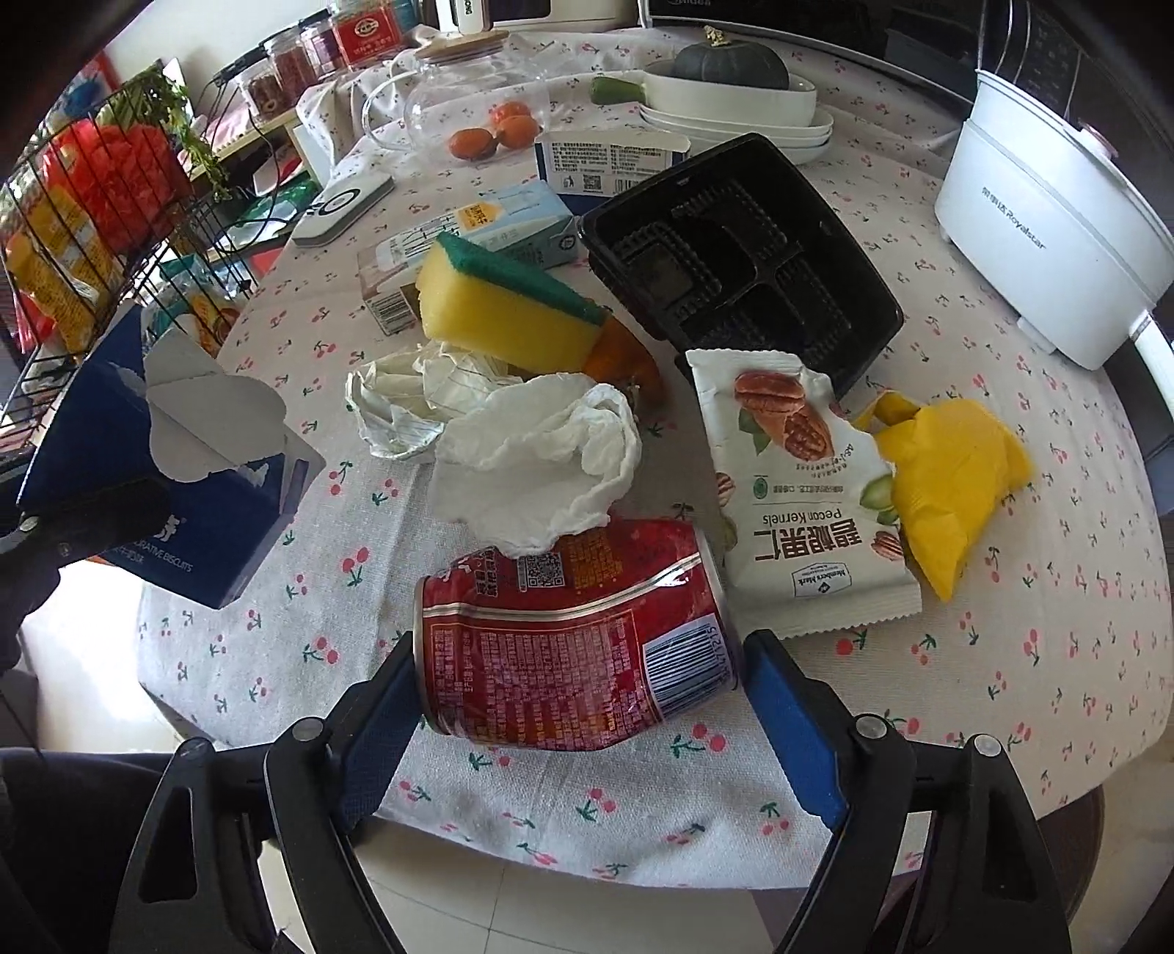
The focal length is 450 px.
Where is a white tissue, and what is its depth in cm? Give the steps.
Position in the image: (532, 468)
Opposite edges: (431, 510), (634, 421)
Size in the image = √((634 - 431)² + (510 - 421)²) = 222 px
Actual size ≈ 6.2 cm
Distance = focal length · actual size / size in the image = 450 · 6.2 / 222 = 12.6 cm
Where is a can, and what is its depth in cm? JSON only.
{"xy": [577, 647], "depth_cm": 10.9}
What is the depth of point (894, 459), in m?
0.146
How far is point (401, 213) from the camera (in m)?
0.276
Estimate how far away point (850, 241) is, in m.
0.152
